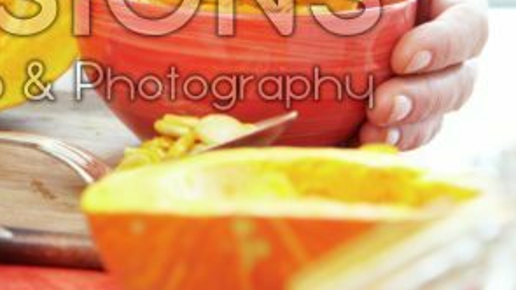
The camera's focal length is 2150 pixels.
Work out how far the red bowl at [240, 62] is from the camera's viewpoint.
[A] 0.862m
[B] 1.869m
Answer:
[A]
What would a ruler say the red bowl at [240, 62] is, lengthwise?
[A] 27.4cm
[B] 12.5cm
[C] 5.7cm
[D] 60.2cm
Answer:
[B]
